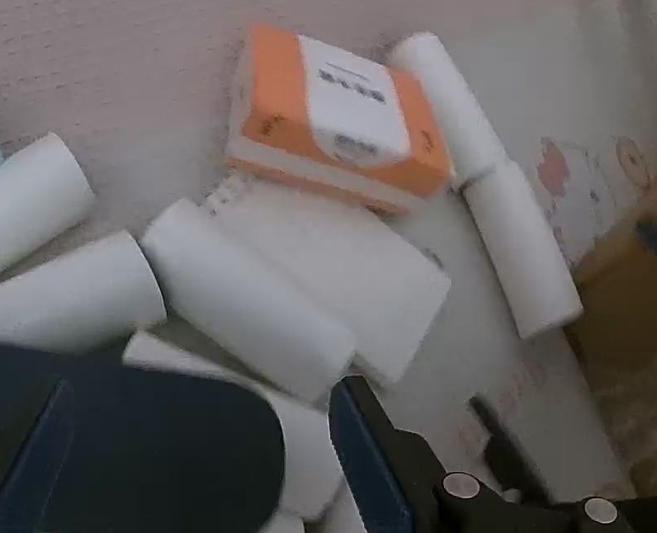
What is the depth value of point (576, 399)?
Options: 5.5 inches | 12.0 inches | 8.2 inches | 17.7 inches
12.0 inches

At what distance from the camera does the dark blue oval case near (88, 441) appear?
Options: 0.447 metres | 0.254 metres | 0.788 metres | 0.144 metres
0.144 metres

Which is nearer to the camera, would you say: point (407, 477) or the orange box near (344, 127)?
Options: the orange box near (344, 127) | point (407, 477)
point (407, 477)

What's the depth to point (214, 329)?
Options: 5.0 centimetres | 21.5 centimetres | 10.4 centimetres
21.5 centimetres

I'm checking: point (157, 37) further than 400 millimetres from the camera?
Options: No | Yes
No

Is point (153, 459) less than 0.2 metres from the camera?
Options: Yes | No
Yes

